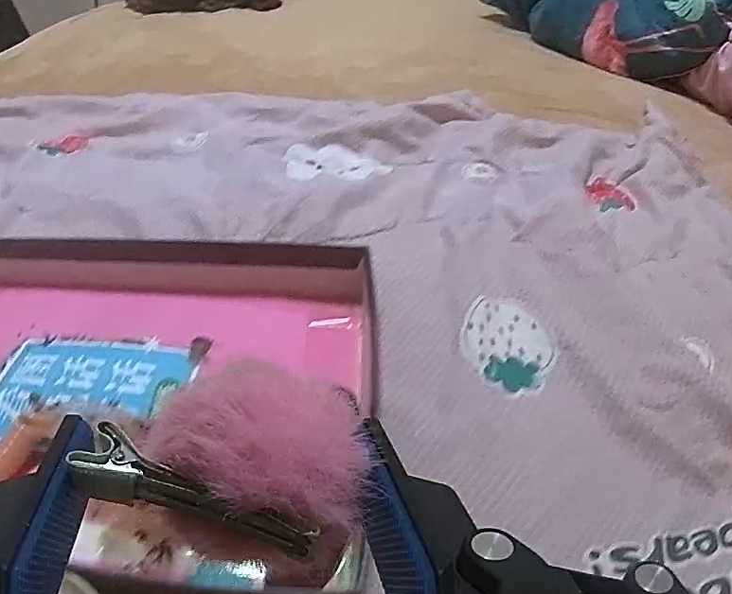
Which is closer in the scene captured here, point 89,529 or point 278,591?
point 278,591

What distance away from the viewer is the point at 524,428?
0.295 meters

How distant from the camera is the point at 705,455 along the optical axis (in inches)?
11.02

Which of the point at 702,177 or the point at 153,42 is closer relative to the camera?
the point at 702,177

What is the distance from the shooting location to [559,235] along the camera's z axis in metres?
0.432

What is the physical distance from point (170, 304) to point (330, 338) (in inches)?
4.33

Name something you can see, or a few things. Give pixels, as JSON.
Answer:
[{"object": "pink fluffy hair clip", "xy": [260, 450]}]

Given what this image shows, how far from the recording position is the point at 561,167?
0.524 m

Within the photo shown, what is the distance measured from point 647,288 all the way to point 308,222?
261 millimetres

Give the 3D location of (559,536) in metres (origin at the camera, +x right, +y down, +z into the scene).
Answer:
(0.096, 0.110, 0.247)

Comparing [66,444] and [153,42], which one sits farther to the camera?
[153,42]

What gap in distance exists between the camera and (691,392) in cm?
31.1

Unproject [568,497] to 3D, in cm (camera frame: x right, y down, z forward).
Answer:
(10.4, 9.6, 26.3)

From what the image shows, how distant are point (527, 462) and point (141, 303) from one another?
0.857ft

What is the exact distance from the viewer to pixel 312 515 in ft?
0.290

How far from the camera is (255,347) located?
1.120 ft

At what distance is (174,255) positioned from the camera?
14.49 inches

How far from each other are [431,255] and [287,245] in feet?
0.351
